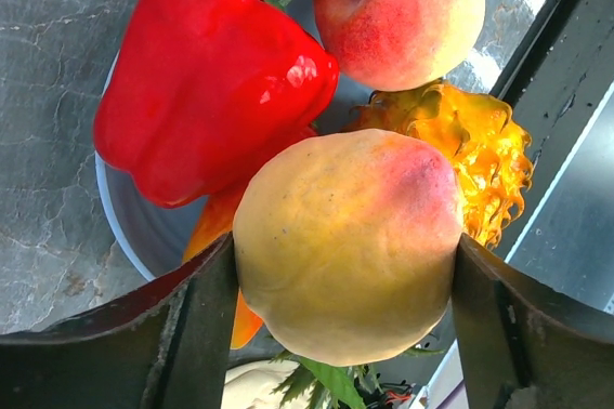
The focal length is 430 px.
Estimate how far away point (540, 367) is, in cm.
7.9
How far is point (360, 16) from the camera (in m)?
0.162
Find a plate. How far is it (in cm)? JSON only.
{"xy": [153, 234], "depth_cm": 19.6}
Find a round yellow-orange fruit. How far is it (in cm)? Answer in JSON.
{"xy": [348, 223], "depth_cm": 11.8}
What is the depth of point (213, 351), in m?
0.116
